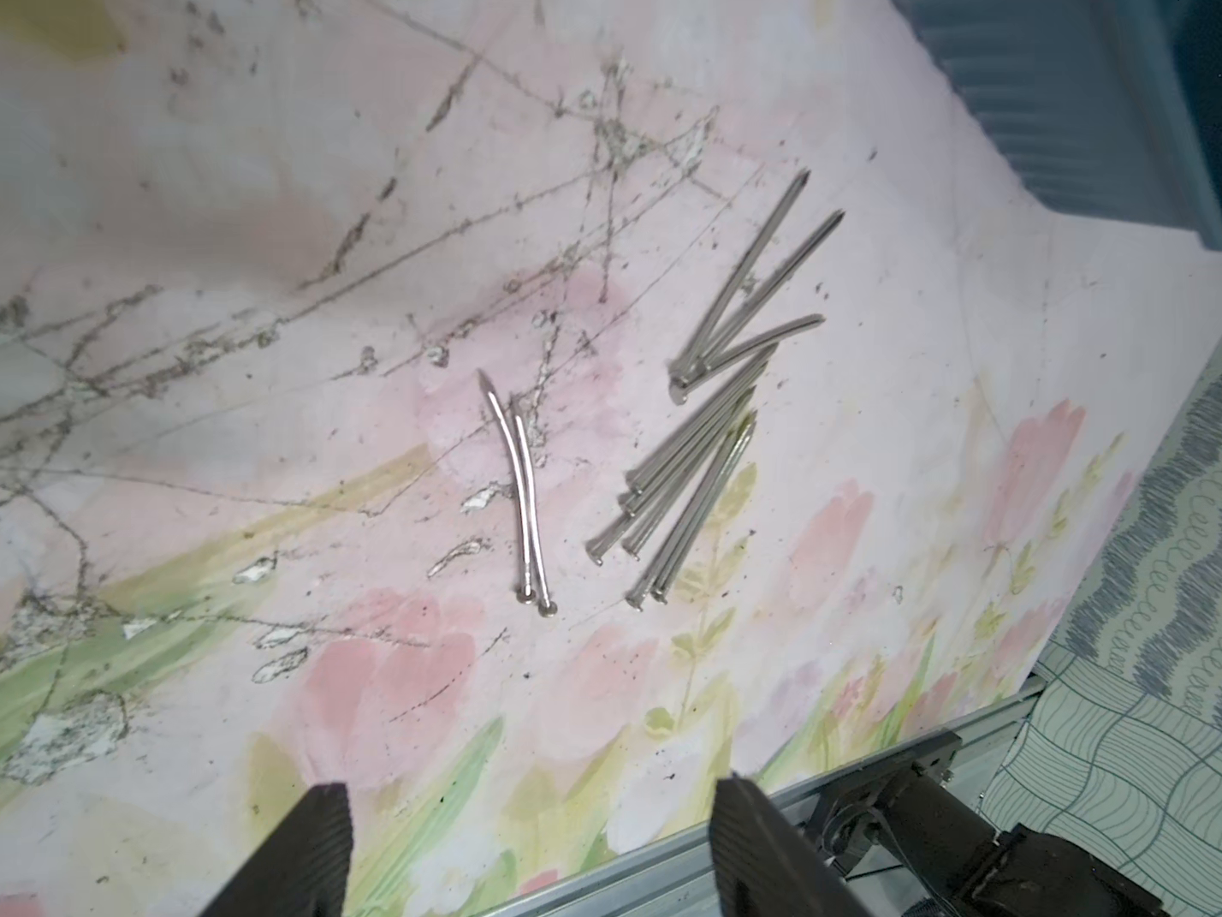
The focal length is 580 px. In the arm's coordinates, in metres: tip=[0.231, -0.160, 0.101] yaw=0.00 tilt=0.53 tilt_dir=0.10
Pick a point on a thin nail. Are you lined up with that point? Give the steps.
Thin nail: pixel (801, 179)
Going straight down, the gripper lands at: (377, 564)
Error right in the image ≈ 0.147 m
Error up in the image ≈ 0.095 m
Image right, in the arm's axes = (cos(yaw), sin(yaw)) = (cos(0.00), sin(0.00)) = (1.000, 0.000)
Image up, in the arm's axes = (-sin(yaw), cos(yaw)) = (0.000, 1.000)
Move = error right × image right + error up × image up = 0.147 × (1.000, 0.000) + 0.095 × (0.000, 1.000) = (0.147, 0.095) m
New position = tip + move = (0.231, -0.160) + (0.147, 0.095) = (0.378, -0.065) m
Length of the move = √(0.147² + 0.095²) = 0.175 m
Lined up (within 0.02 m)? 0.175 ≥ 0.02, so no
